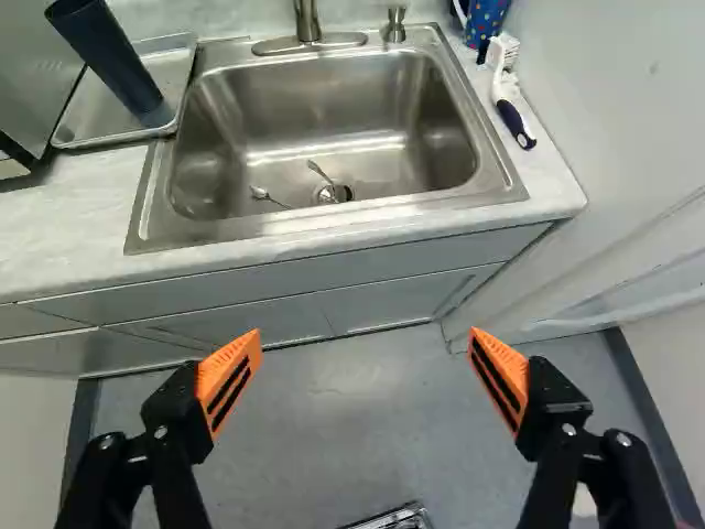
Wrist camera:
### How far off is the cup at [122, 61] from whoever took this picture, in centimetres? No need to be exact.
42 centimetres

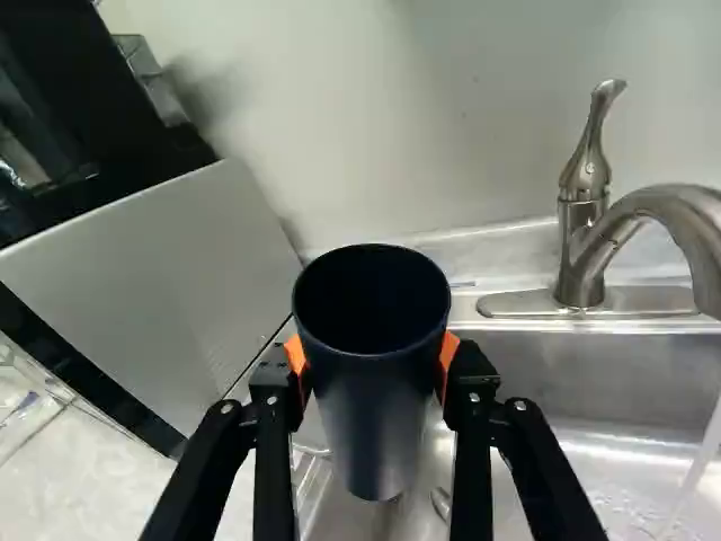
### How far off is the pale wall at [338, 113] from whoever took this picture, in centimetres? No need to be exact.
44 centimetres

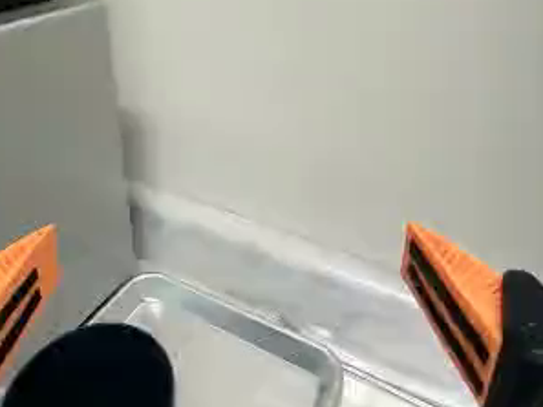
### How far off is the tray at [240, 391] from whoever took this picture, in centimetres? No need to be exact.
43 centimetres

